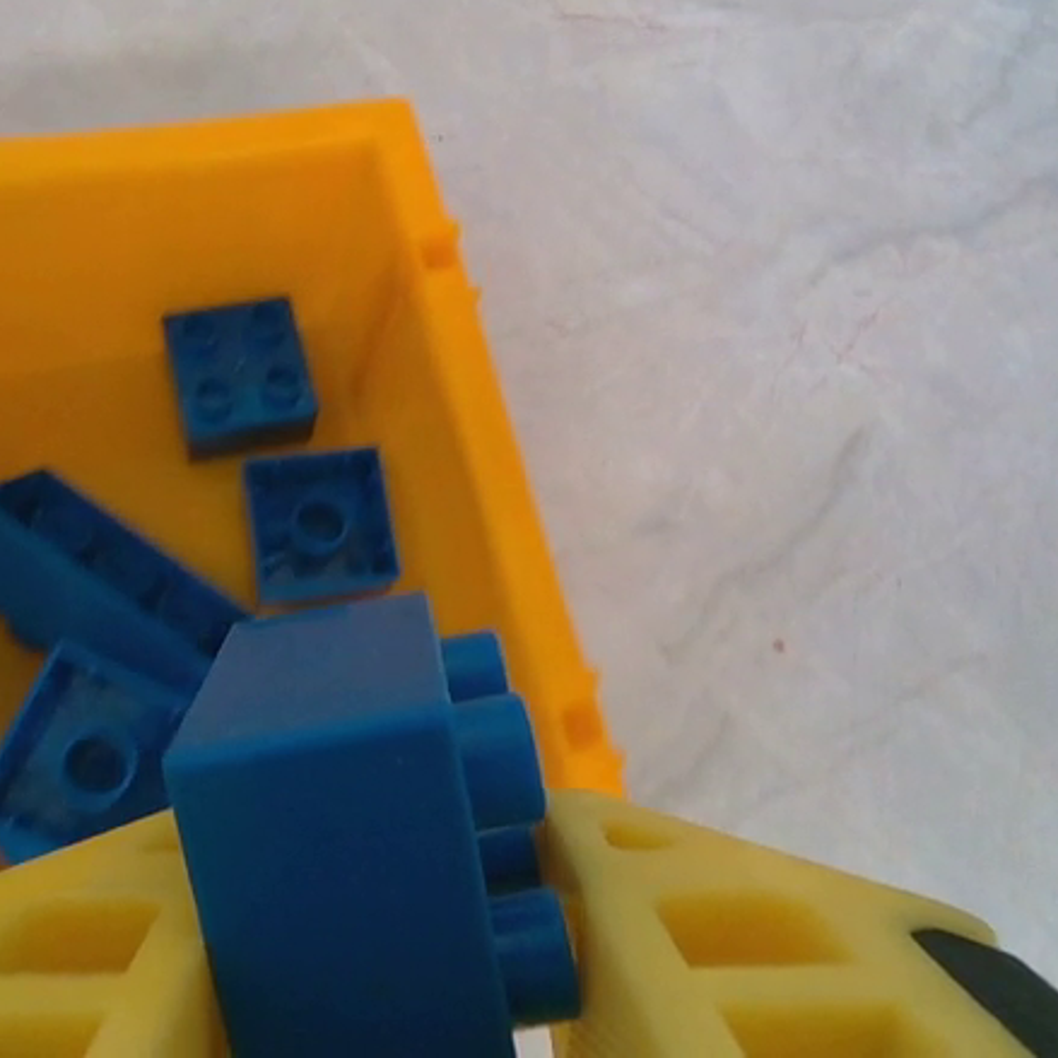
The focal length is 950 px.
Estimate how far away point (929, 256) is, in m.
0.30
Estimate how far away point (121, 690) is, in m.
0.17
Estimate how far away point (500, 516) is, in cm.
16.4
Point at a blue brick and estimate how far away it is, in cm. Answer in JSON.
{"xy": [321, 529], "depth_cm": 21.1}
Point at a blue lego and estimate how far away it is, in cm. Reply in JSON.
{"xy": [348, 798], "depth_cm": 6.2}
